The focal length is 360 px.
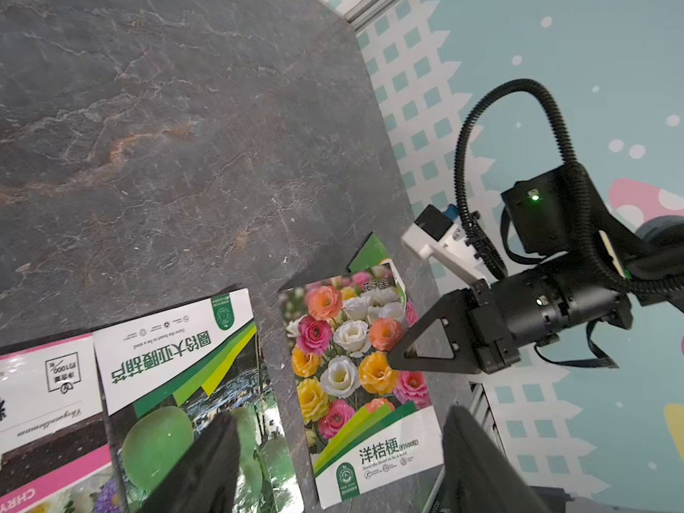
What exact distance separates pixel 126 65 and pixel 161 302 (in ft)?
0.58

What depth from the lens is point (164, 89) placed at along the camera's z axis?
0.967 ft

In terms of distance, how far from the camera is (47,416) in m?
0.19

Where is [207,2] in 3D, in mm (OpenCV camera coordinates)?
(-145, -257, 368)

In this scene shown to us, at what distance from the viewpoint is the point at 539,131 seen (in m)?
0.60

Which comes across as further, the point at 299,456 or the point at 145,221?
the point at 299,456

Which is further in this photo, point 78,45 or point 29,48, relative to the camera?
point 78,45

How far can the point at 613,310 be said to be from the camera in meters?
0.31

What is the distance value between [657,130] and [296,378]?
23.78 inches

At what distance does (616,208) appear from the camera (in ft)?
1.84

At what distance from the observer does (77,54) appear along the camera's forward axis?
243 millimetres

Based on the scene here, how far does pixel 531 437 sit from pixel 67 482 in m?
0.73

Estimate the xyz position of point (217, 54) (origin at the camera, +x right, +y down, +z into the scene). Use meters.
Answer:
(-0.131, -0.198, 0.359)

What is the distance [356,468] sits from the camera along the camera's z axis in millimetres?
328

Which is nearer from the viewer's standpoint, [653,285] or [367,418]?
[653,285]

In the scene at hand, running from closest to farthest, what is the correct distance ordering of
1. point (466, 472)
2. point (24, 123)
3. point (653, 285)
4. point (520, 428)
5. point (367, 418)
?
1. point (466, 472)
2. point (24, 123)
3. point (653, 285)
4. point (367, 418)
5. point (520, 428)

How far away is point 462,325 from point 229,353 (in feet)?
0.66

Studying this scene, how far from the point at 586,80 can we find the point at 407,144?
0.31 metres

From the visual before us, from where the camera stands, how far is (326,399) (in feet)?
1.09

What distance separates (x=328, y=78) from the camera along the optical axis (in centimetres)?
54.7

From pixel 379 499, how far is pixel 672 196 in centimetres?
56.0

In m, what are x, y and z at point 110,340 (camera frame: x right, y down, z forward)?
(-0.140, 0.047, 0.218)

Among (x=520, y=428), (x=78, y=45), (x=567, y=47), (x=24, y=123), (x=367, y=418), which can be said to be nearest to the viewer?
(x=24, y=123)
